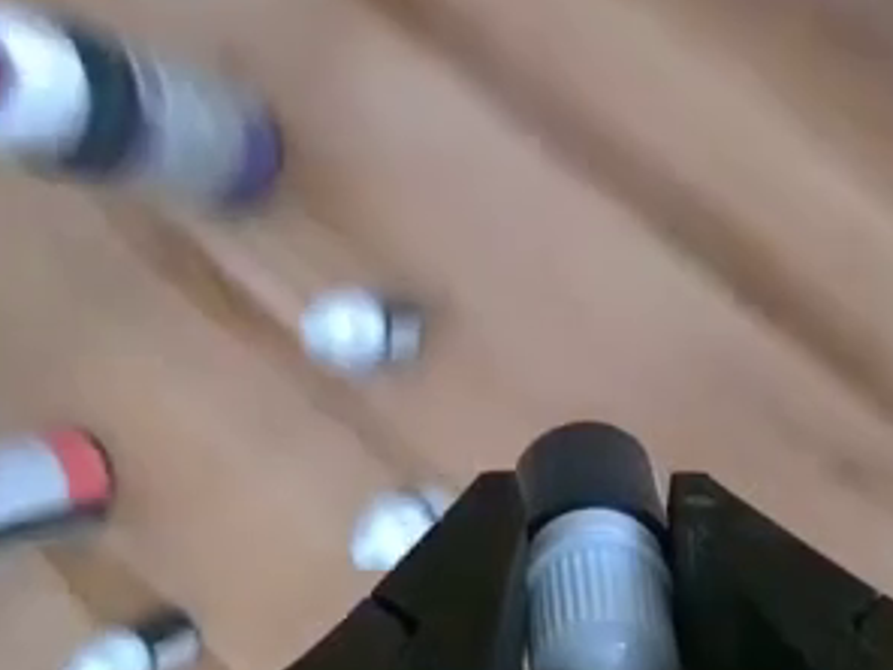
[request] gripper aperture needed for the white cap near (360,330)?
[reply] 0.021 meters.
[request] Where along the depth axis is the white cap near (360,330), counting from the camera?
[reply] 0.247 meters.
